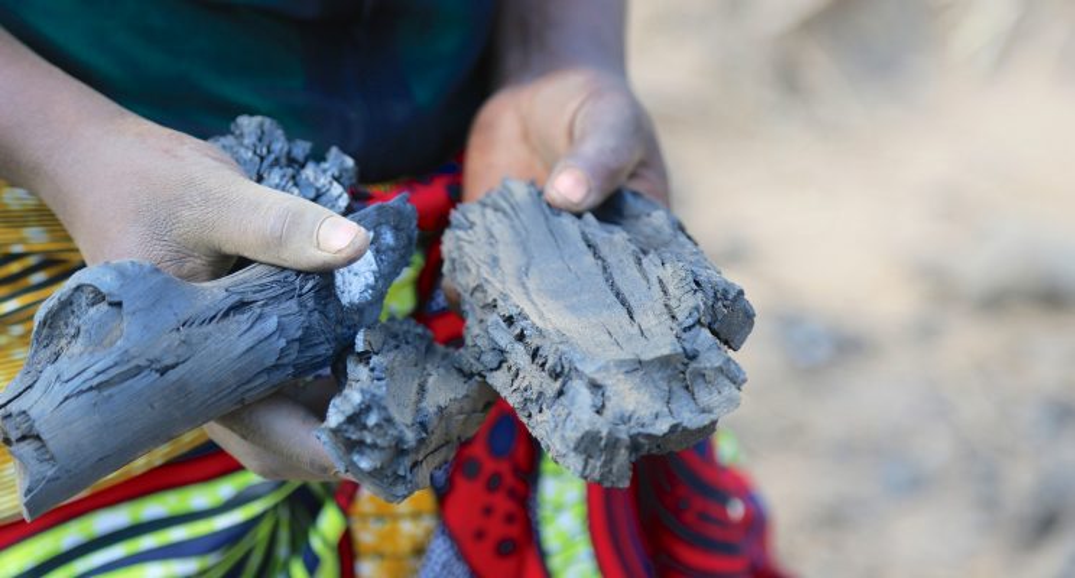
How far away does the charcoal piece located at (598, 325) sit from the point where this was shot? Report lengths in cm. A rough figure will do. Looks like 57 cm.
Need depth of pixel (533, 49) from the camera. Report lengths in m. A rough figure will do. It's roughly 0.77 m from the lens.
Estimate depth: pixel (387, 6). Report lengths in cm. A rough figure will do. Looks like 67 cm.
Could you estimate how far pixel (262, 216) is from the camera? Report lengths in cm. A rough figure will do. 55 cm from the camera.
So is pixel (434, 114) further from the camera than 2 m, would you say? No.
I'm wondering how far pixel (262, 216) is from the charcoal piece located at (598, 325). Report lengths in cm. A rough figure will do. About 13 cm apart.
